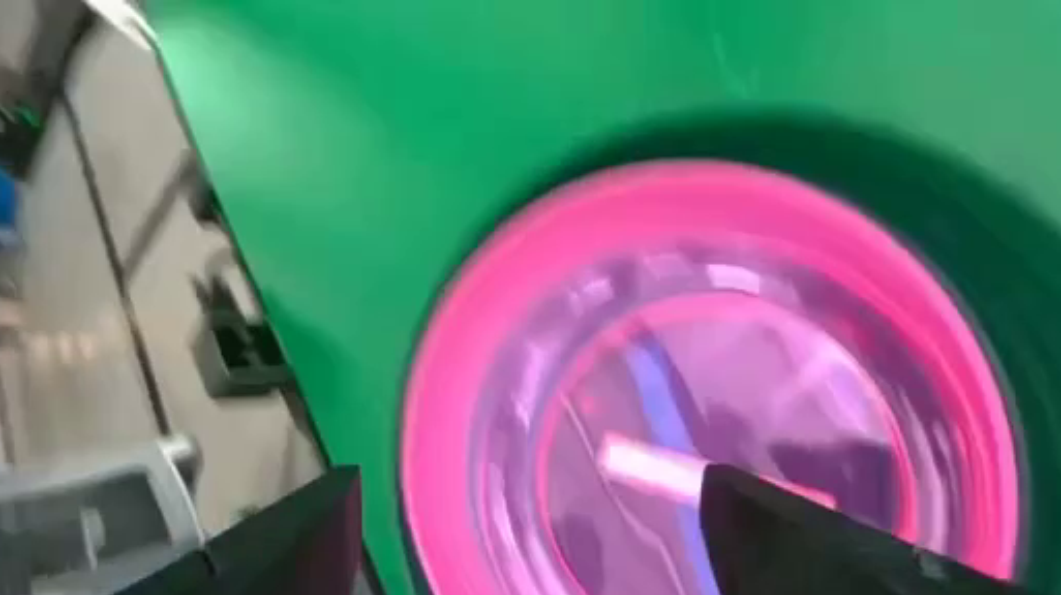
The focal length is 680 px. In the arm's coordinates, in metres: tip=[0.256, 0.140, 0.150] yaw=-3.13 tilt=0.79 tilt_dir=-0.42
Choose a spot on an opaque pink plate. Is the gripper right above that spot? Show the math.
Opaque pink plate: at (462, 372)
Spot straight below the gripper: (783, 418)
Gap right in the picture ~ -0.116 m
Gap up in the picture ~ 0.010 m
Picture right, in the arm's axes = (cos(yaw), sin(yaw)) = (cos(-3.13), sin(-3.13)) = (-1.000, -0.012)
Picture up, in the arm's axes = (-sin(yaw), cos(yaw)) = (0.012, -1.000)
Move = gap right * picture right + gap up * picture up = -0.116 * (-1.000, -0.012) + 0.010 * (0.012, -1.000) = (0.116, -0.009) m
Target = tip + move = (0.256, 0.140) + (0.116, -0.009) = (0.372, 0.131) m
Distance to move = sqrt(0.116**2 + (-0.009)**2) = 0.116 m
Lined up (within 0.02 m)? 0.116 >= 0.02, so no
